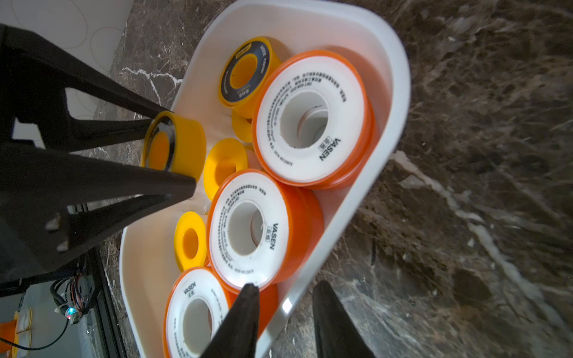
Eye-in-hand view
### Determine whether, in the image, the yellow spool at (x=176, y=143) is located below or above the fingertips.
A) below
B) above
B)

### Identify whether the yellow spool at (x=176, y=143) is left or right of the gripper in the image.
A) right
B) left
B)

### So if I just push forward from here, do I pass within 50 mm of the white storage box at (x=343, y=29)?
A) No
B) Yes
A)

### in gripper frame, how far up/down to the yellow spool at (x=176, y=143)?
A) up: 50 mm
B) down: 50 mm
A)

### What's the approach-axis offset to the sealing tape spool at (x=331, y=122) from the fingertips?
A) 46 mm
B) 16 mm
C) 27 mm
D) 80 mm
A)

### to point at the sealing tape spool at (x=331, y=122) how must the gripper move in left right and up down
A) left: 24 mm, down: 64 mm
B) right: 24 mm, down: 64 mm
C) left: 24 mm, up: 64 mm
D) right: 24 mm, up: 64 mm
D)

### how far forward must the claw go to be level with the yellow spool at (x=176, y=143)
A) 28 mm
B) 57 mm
B)

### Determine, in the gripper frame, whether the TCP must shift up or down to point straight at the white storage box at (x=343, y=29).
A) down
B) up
B)

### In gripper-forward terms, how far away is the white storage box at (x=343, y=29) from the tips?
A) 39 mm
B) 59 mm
B)

